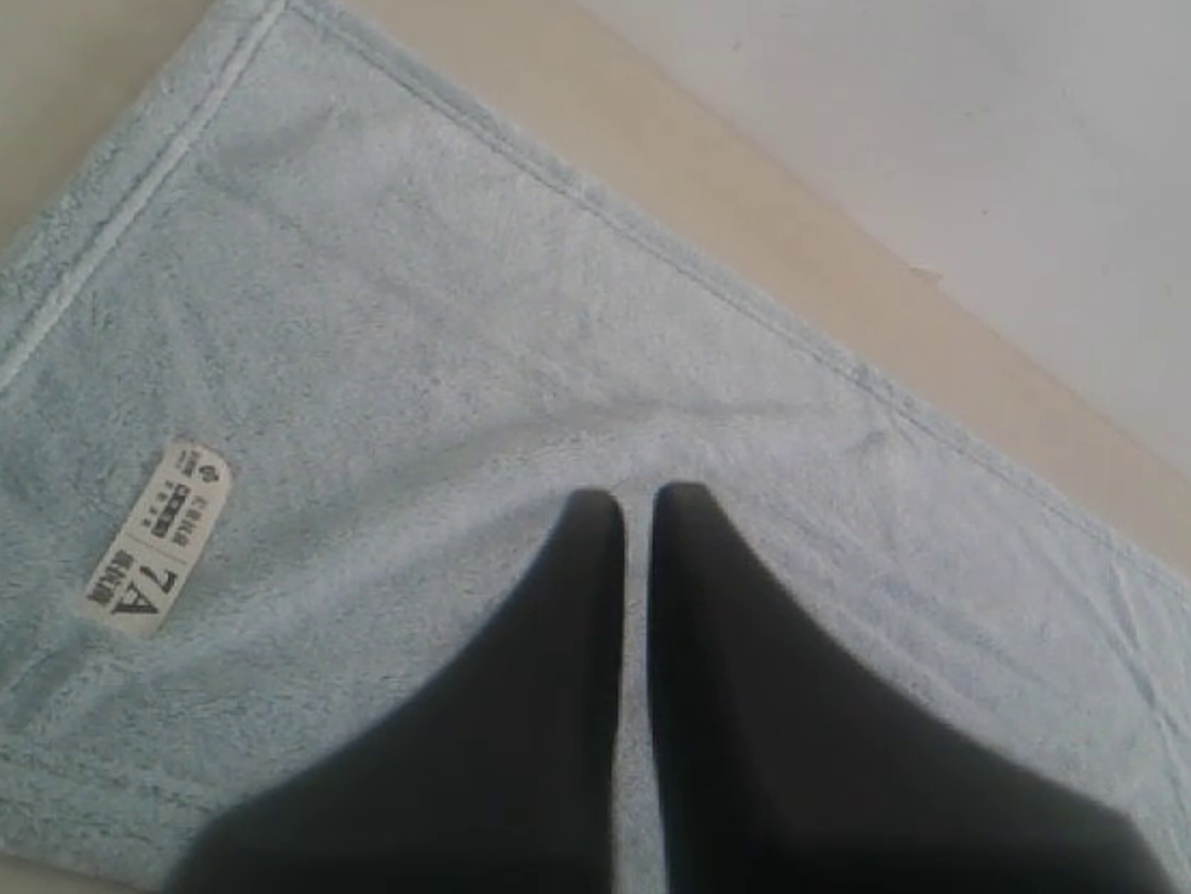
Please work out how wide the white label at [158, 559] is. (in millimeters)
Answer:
21
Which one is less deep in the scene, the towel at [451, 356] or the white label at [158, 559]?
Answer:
white label
